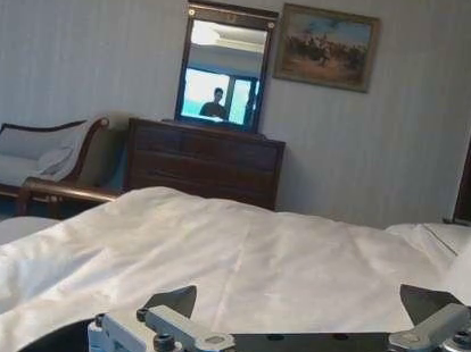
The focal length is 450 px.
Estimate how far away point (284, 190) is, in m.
3.855
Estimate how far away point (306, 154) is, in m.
3.817
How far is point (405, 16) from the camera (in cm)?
367.5
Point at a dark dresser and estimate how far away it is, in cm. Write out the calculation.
Pixel: (206, 162)
Edges: (128, 153), (279, 172)
Apparent span = sqrt((279 - 128)^2 + (172 - 153)^2) = 152 px
Real span ≈ 113.3 cm
Distance = focal length * real span / apparent span = 450 * 113.3 / 152 = 335.4 cm
